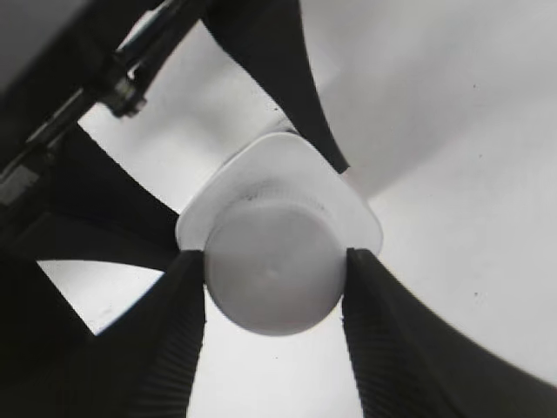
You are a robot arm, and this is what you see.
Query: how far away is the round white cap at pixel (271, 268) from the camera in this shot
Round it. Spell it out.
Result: Twelve centimetres
